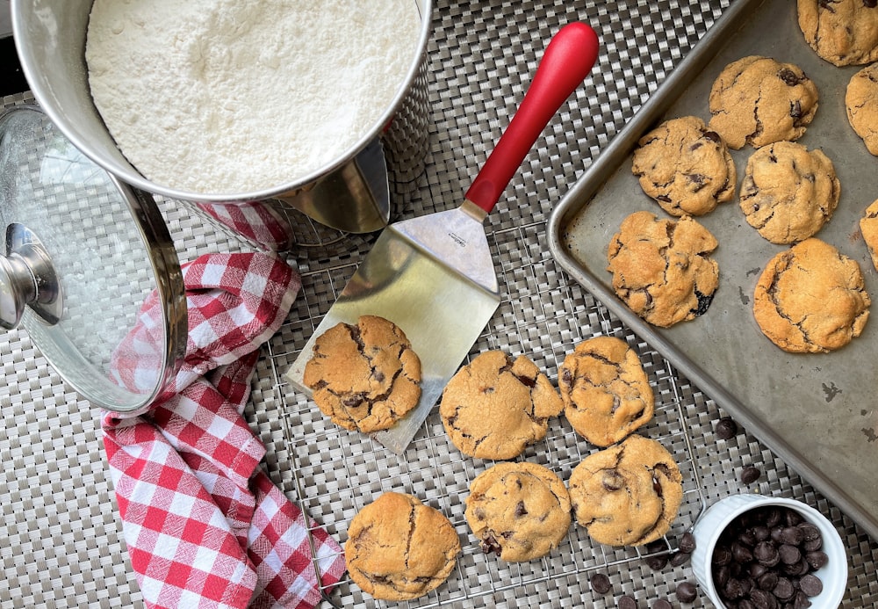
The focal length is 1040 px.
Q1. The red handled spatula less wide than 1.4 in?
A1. no

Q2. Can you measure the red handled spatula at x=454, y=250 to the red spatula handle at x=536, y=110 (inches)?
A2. ~4.2 in

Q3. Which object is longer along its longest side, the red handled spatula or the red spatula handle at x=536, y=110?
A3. the red handled spatula

